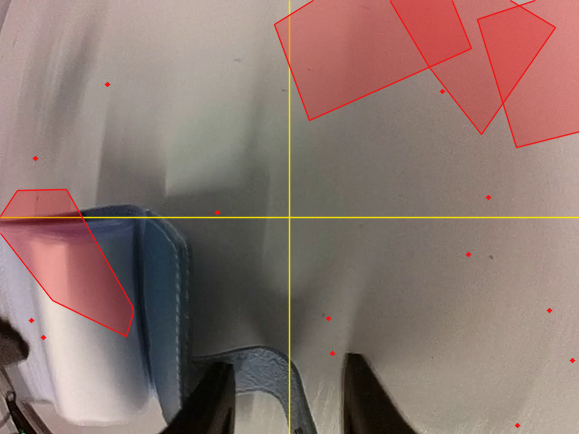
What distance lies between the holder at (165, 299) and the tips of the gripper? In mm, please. Around 49 mm
